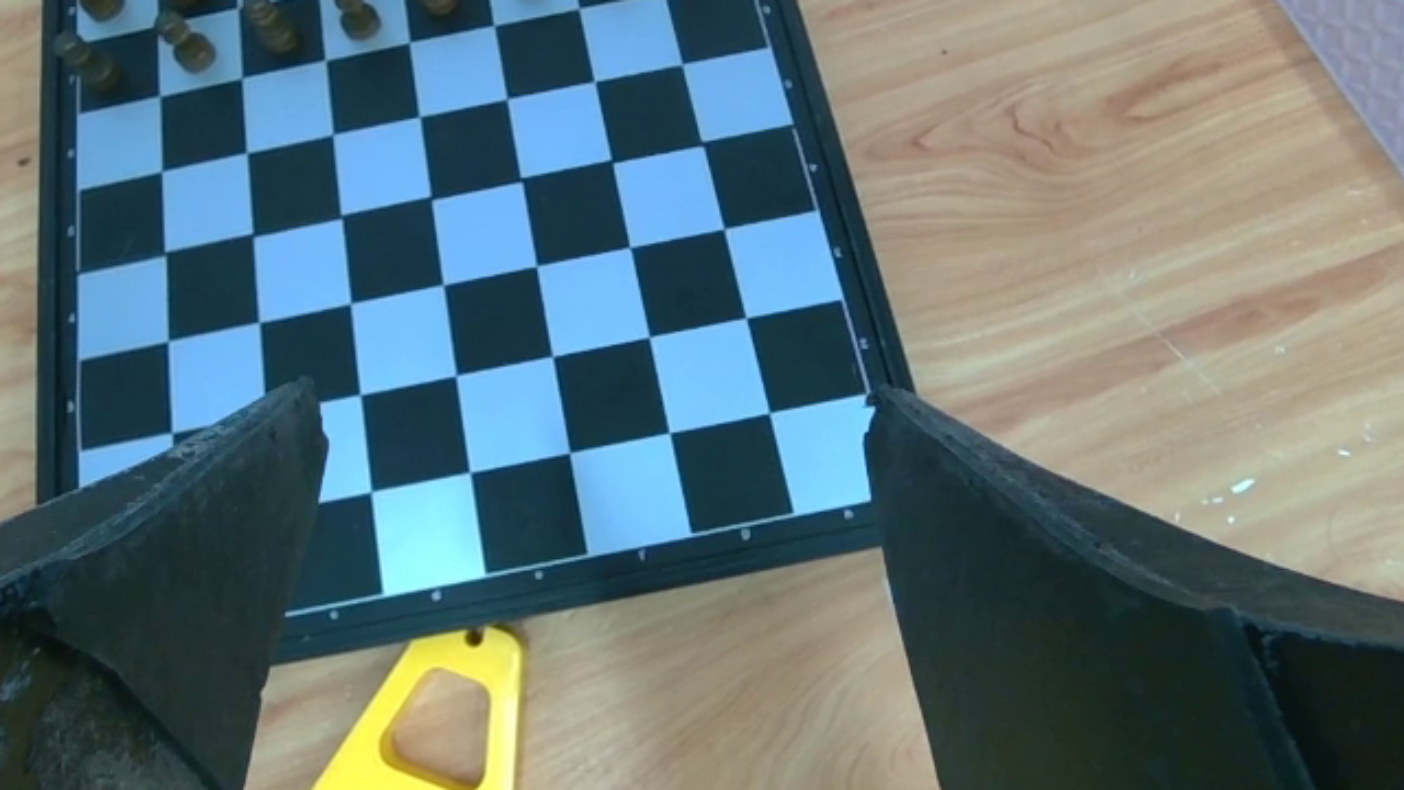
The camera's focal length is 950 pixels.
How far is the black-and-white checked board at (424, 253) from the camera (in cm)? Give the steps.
Real size ≈ 31.2 cm
Opposite edges: (44, 330), (844, 170)
Size in the image = sqrt((844 - 44)^2 + (330 - 170)^2) = 816 px
Distance = focal length * real size / size in the image = 950 * 31.2 / 816 = 36.3 cm
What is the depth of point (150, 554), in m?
0.091
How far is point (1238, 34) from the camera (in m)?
0.388
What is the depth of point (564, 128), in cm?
37.3
